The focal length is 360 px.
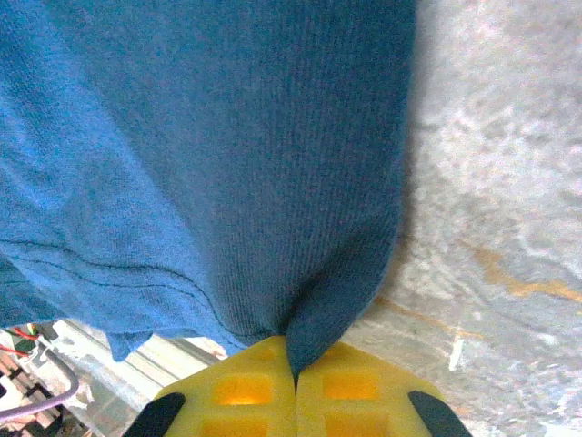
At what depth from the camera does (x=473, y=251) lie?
56mm

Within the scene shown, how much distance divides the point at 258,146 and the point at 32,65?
6.3 centimetres

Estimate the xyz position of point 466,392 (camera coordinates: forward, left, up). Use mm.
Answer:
(74, -37, -37)

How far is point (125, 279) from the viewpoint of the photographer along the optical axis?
12.0 cm

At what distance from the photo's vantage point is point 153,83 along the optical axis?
68 millimetres

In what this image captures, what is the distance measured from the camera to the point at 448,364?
0.072 meters

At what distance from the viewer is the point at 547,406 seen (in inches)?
2.52

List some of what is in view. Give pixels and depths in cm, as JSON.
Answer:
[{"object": "bare table", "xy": [491, 182], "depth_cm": 4.9}, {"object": "blue t-shirt", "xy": [227, 155], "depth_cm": 6.6}]

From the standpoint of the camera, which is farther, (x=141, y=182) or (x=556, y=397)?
(x=141, y=182)

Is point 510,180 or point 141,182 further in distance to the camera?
point 141,182

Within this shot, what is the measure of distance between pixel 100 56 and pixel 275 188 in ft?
0.149

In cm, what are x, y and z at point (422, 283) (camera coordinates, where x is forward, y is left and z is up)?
(6.5, -2.4, -1.2)

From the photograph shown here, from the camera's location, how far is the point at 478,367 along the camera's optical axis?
0.068 metres

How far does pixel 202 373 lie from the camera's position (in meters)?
0.071

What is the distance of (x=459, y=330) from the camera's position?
6.6cm

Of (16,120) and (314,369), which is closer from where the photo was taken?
(314,369)

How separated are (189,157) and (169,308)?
0.067 m

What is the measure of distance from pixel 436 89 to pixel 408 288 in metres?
0.037
